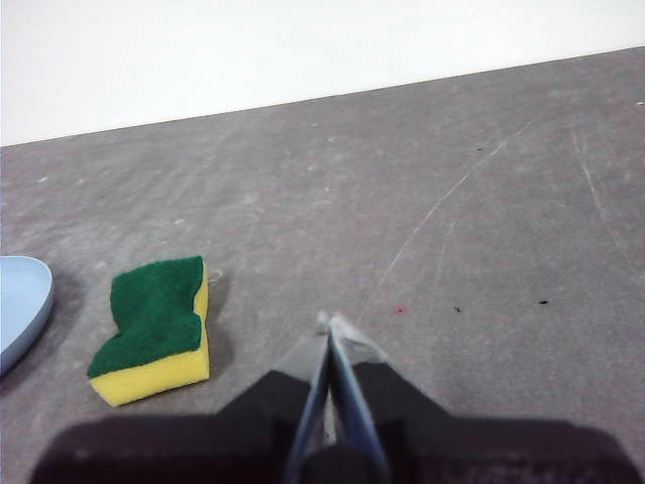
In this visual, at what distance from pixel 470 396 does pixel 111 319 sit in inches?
10.62

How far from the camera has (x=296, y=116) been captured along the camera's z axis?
2.267 ft

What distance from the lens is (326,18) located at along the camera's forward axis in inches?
26.77

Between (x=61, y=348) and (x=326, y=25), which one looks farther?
(x=326, y=25)

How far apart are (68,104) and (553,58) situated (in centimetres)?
79.9

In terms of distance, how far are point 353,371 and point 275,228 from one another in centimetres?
33.5

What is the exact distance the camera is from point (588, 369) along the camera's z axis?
24.3 cm

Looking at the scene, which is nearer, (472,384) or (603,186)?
(472,384)

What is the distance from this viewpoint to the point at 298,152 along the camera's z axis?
56.7 cm

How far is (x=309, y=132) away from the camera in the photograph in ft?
2.033

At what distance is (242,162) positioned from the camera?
575 mm

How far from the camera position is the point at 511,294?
29.8cm

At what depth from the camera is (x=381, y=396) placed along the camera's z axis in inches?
3.39

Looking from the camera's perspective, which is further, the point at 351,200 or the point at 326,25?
the point at 326,25

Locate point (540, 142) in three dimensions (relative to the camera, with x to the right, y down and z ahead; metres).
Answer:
(0.215, -0.100, 0.468)

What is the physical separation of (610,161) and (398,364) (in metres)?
0.294

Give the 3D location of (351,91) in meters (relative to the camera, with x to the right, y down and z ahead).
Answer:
(0.034, -0.243, 0.740)
